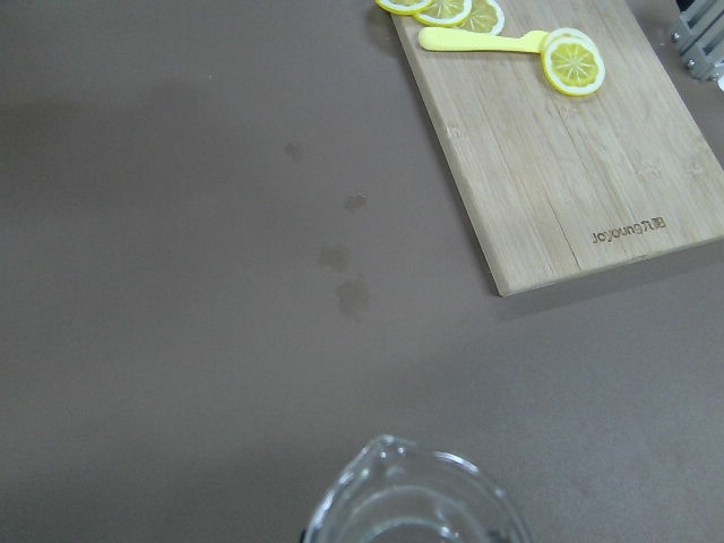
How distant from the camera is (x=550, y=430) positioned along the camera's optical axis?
37.9 centimetres

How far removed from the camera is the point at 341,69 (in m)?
0.47

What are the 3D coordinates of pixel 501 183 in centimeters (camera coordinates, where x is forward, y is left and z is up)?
(42.8, -11.3, 7.0)

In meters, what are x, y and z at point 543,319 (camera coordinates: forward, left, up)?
(0.409, -0.141, -0.039)

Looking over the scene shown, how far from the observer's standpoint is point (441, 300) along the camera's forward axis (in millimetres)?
404

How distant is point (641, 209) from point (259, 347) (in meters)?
0.33

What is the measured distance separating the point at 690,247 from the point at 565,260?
0.13 meters

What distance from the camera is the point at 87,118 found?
0.42 metres

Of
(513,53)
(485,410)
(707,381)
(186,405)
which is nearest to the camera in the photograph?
(186,405)

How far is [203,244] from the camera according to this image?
394mm

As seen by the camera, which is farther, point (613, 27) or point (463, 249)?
point (613, 27)

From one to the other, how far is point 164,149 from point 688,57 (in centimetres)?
50.0

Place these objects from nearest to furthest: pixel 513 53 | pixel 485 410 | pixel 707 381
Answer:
1. pixel 485 410
2. pixel 707 381
3. pixel 513 53

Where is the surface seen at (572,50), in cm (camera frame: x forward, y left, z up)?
(47.2, -18.9, 19.8)

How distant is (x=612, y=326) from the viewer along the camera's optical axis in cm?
41.4

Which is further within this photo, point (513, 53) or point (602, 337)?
point (513, 53)

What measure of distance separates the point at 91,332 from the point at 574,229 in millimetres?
370

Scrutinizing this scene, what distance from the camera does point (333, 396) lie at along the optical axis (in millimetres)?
367

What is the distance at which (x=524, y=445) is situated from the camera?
1.223 ft

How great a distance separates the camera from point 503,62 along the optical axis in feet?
1.55

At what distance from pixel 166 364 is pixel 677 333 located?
0.39 meters

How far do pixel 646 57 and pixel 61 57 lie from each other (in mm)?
527

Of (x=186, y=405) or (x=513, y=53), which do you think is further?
(x=513, y=53)
